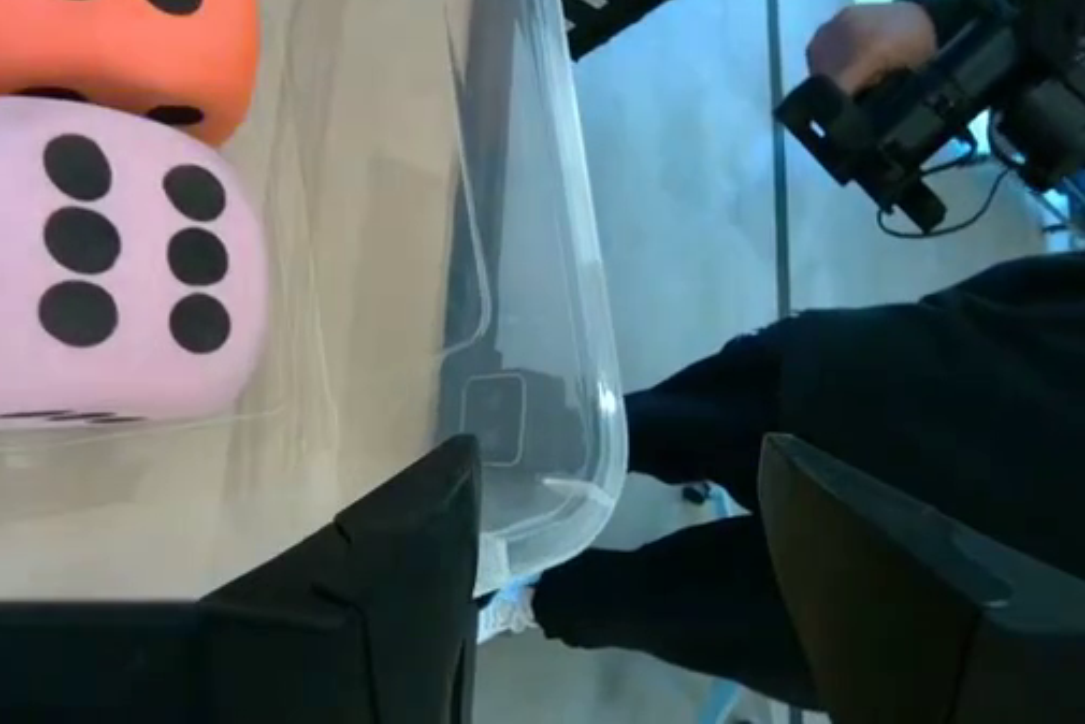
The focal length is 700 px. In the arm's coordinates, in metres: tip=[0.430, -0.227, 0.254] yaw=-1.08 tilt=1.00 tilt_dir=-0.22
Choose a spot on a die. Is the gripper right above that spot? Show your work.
Die: at (74, 243)
Spot straight below the gripper: (148, 543)
Gap right in the image ≈ -0.060 m
Gap up in the image ≈ 0.063 m
Image right, in the arm's axes = (cos(yaw), sin(yaw)) = (cos(-1.08), sin(-1.08)) = (0.471, -0.882)
Image up, in the arm's axes = (-sin(yaw), cos(yaw)) = (0.882, 0.471)
Move = gap right * image right + gap up * image up = -0.060 * (0.471, -0.882) + 0.063 * (0.882, 0.471) = (0.027, 0.083) m
New position = tip + move = (0.430, -0.227) + (0.027, 0.083) = (0.457, -0.144) m
Length of the move = sqrt(0.027^2 + 0.083^2) = 0.087 m
Lined up (within 0.02 m)? 0.087 >= 0.02, so no
